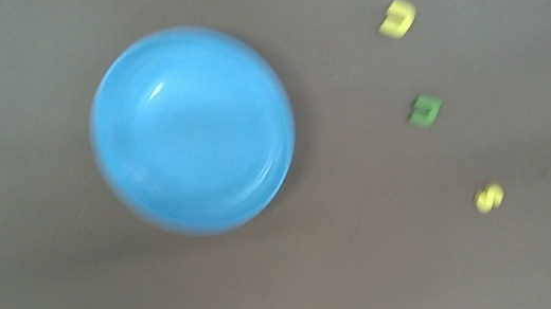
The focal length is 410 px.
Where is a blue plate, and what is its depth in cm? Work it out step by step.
Location: (193, 122)
Edge pixels: (107, 73), (278, 187)
Apparent span = sqrt((278 - 107)^2 + (187 - 73)^2) = 206 px
Real span: about 19.5 cm
Distance = focal length * real span / apparent span = 410 * 19.5 / 206 = 38.8 cm
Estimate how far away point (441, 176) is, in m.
0.431
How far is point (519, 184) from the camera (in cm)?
43.1
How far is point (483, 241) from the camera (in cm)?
46.0
